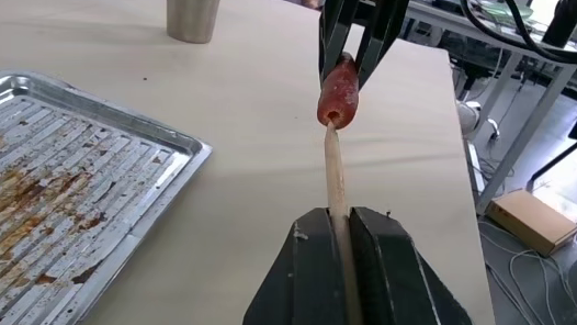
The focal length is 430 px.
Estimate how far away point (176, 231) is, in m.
0.21
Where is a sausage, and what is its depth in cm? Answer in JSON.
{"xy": [337, 107], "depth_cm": 16.0}
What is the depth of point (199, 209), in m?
0.23
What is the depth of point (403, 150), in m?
0.36
